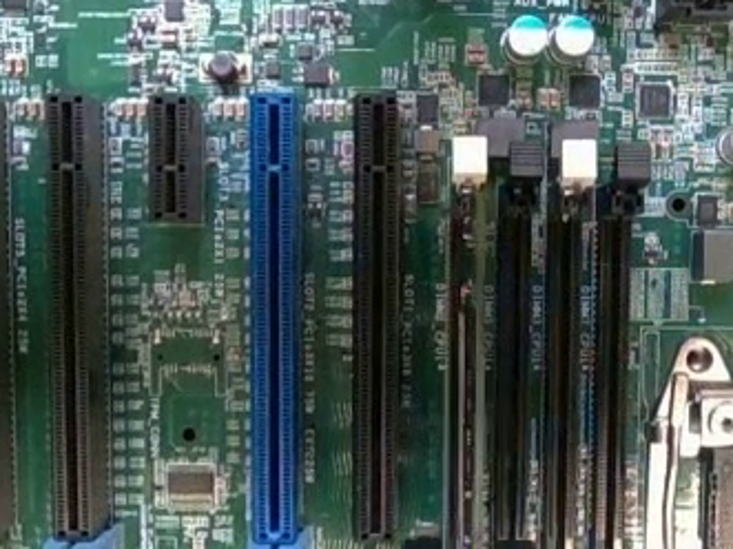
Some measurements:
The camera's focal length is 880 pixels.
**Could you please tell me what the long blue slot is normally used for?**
Plugging in expansion cards

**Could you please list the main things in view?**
Circuit board, expansion slots, memory slots, latches, capacitors, chips, metal bracket

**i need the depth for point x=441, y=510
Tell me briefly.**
Approximately 7.2 inches.

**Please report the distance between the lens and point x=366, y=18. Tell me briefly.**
Maybe 7.2 inches.

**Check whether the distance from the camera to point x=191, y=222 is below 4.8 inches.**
No

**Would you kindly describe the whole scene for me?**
This is a close view of a green computer circuit board. Several long vertical slots run down it, most of them black and one blue, with narrower slots that have black and white latches to the right. Small electronic parts are scattered around them, and part of a metal bracket shows at the lower right.

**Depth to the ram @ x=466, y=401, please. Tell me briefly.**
About 7.1 inches.

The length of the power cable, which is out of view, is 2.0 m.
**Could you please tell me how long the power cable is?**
2.0 m

